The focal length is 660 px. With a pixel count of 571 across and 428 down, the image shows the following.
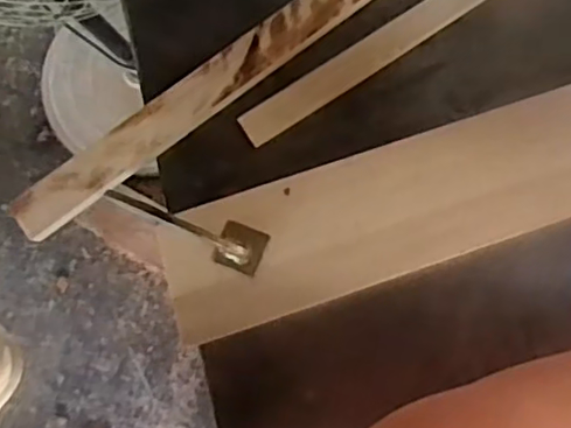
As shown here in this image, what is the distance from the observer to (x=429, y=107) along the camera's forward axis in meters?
0.44

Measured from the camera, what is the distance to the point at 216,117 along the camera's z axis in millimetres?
461

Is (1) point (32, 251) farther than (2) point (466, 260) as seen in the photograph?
Yes

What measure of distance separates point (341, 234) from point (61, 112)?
3.997 feet

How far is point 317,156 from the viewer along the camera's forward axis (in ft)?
1.48

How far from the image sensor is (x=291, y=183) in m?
0.43

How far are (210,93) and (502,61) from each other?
208mm

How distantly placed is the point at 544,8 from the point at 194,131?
0.27m

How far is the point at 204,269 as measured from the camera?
427 mm

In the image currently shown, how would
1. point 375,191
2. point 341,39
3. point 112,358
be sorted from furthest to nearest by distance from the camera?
1. point 112,358
2. point 341,39
3. point 375,191

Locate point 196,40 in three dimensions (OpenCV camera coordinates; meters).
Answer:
(-0.064, -0.129, 0.483)

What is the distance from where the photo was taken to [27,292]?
59.31 inches

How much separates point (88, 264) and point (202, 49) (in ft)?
3.51

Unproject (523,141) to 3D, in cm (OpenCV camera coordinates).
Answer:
(15.3, -4.6, 40.2)

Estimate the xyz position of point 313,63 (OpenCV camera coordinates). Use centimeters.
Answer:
(2.0, -10.8, 45.9)

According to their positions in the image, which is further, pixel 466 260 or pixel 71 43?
pixel 71 43

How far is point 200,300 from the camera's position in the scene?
42.8 centimetres

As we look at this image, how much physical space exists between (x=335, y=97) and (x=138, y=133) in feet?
0.45

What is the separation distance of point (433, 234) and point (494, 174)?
5.5 cm

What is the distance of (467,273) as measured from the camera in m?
0.43

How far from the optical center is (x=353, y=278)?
0.41 meters

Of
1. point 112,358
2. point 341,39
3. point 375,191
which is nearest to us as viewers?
point 375,191

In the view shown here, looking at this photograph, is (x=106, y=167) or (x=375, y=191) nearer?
(x=375, y=191)
